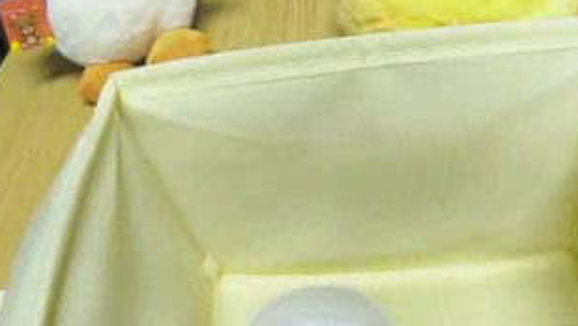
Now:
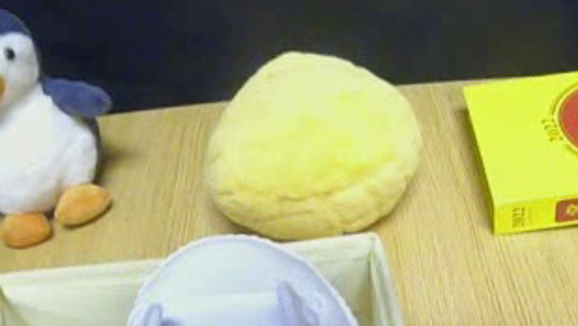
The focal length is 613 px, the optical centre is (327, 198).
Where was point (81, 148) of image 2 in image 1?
out of view
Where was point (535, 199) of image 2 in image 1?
out of view
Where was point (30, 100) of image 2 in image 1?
out of view
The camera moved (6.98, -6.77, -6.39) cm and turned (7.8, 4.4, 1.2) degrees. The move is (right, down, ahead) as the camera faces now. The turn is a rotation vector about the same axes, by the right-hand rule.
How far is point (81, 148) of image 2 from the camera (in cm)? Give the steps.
Same point in image 1: out of view, so can't triangulate
Depth ≈ 52.1 cm
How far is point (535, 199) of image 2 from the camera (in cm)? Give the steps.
Same point in image 1: out of view, so can't triangulate
Depth ≈ 44.7 cm
